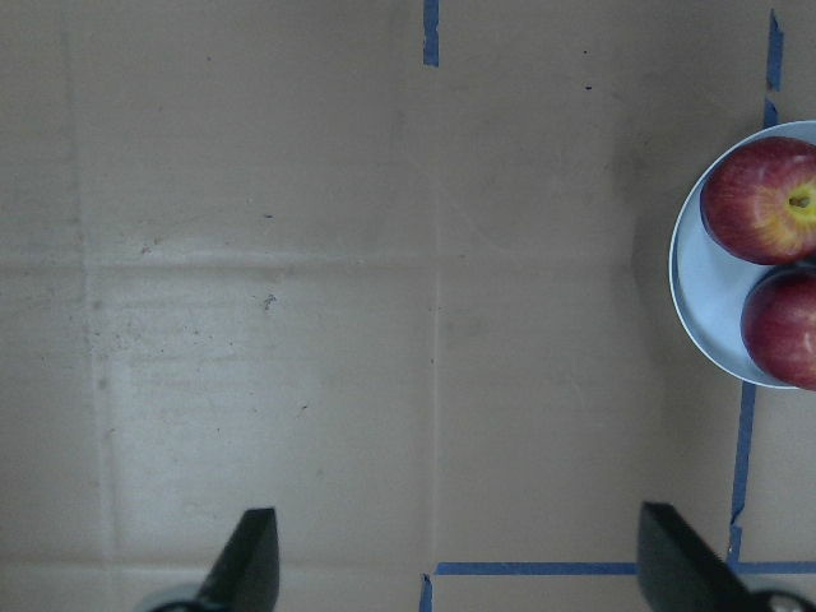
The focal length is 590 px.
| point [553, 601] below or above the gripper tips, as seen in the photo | below |
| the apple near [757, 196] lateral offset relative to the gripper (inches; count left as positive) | -7.4 |
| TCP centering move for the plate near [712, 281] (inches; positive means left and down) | [-7.7, -2.0] |
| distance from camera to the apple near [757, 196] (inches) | 13.6 |
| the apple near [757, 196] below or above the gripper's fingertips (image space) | above |
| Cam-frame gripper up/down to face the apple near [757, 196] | up |
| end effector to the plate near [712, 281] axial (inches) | 10.3 |
